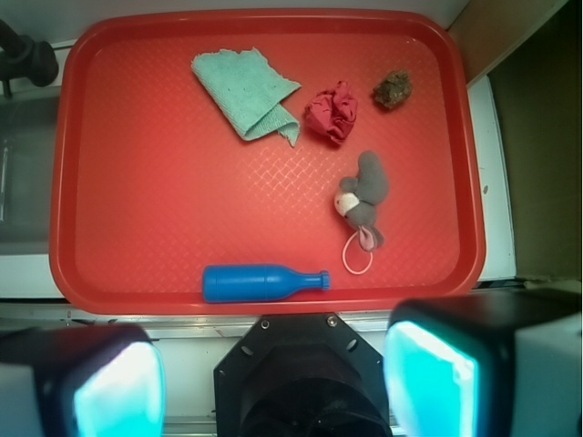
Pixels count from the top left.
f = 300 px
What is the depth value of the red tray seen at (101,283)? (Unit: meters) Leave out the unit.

0.279

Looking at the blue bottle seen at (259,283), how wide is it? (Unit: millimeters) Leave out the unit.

30

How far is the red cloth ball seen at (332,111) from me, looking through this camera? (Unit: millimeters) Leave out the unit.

268

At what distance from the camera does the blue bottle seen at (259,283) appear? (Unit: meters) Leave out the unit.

0.252

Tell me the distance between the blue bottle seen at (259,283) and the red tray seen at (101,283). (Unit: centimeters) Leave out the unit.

15.4

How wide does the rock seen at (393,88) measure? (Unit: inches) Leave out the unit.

1.5

